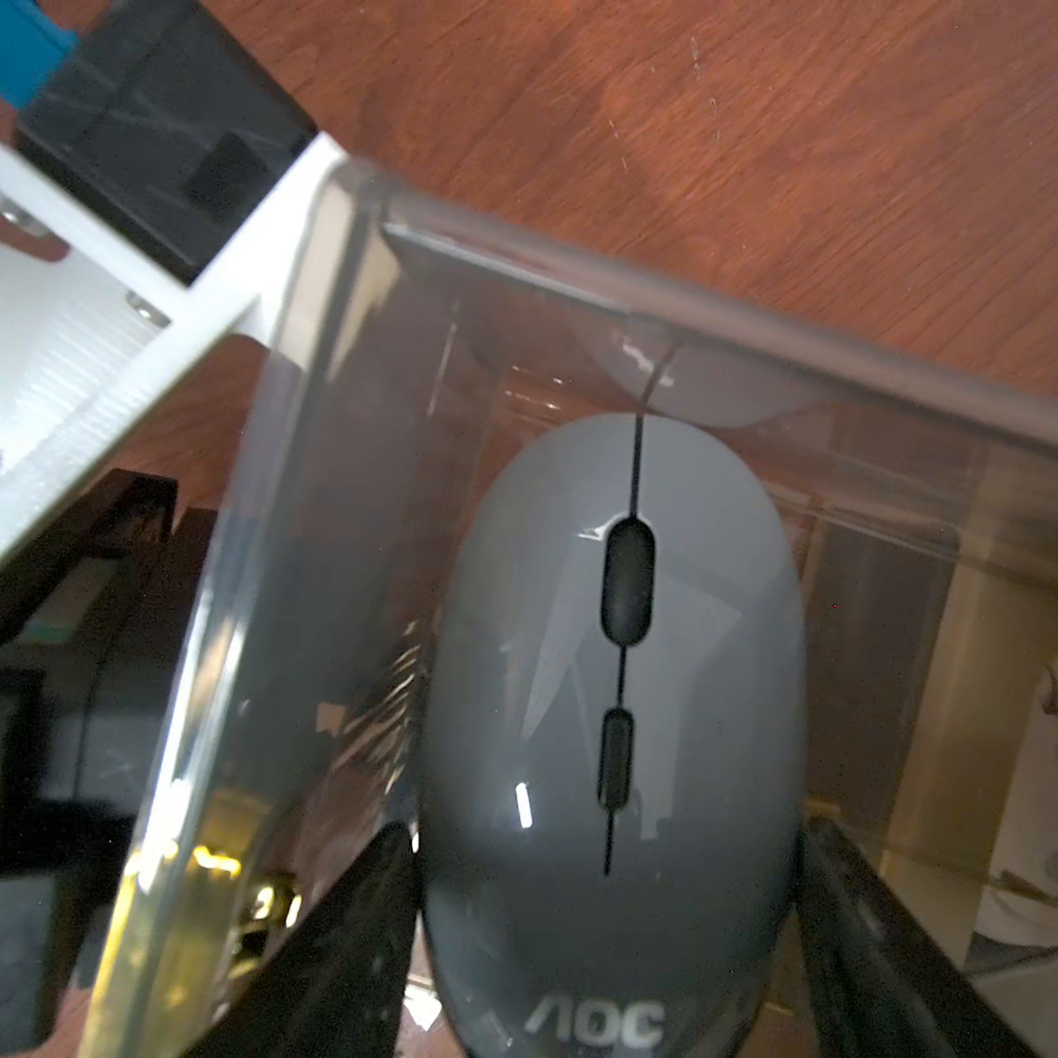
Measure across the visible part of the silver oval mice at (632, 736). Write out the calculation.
Real size ≈ 5.6 cm
Edges: (423, 734), (804, 738)
Apparent size = √((804 - 423)² + (738 - 734)²) = 381 px
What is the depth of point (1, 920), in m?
0.07
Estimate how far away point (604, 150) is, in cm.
18.7
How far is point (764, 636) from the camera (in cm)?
8.5
